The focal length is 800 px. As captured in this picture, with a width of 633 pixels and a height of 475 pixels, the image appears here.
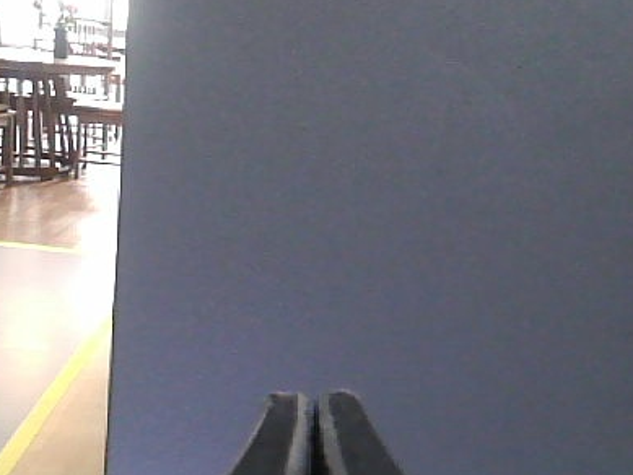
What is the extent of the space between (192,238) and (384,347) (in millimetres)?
146

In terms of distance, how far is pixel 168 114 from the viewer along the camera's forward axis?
1.605ft

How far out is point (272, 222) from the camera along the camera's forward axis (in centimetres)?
51.0

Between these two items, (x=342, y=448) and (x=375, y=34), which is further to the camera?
(x=375, y=34)

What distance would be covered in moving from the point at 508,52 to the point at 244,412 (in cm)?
28.8

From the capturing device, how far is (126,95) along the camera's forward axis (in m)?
0.484

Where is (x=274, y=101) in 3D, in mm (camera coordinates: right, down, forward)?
(-26, -83, 490)

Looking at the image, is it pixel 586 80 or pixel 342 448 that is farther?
pixel 586 80

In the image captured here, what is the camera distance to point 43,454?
6.527 ft

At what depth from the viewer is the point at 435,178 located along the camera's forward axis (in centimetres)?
50.4

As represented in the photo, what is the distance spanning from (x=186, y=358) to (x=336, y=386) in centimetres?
10.2

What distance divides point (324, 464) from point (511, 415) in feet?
1.590

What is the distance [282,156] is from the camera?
49.9 cm

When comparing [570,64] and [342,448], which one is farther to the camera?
[570,64]

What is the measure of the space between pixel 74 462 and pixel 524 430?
5.415 ft

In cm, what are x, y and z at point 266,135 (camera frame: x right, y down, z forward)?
(-3.1, -6.3, 49.6)

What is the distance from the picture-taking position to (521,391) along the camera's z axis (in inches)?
21.47

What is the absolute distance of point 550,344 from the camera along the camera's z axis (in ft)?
1.758

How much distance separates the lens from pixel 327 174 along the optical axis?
503mm

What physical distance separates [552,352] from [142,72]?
0.320 metres

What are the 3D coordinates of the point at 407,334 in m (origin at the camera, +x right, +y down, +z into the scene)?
(0.060, 0.065, 0.533)
